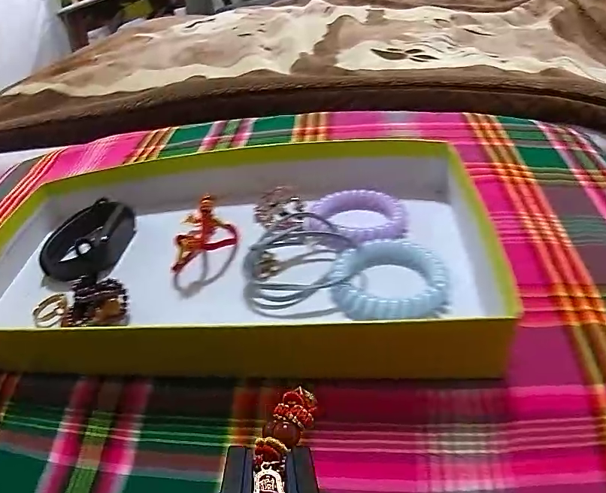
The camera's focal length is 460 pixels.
Judging by eye, the spot at <214, 211> is 0.283 m from the camera.
In this image, the depth of the spot at <177, 56> is roughly 0.953 m.
In camera coordinates, the spot at <8, 463> has a depth of 0.151 m.
The camera is separated from the spot at <272, 396> by 0.170 m.
Between the spot at <352, 441> and the spot at <528, 239>, the one that comes first in depth is the spot at <352, 441>.
The spot at <518, 44> has a depth from the camera of 1.004 m.
The estimated distance from the spot at <528, 239> to the spot at <8, 463> is 0.279 m.
